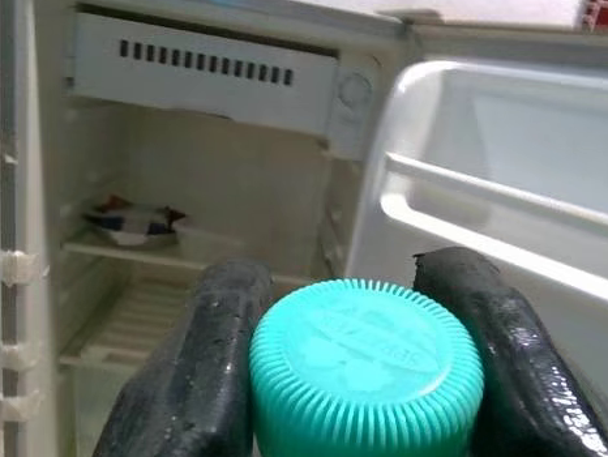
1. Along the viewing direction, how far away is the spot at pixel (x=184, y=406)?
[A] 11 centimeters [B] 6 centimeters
B
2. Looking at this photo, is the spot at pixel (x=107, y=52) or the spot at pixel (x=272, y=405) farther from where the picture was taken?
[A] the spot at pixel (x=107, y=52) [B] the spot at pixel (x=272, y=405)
A
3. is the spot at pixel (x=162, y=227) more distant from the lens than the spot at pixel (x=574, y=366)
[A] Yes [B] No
A
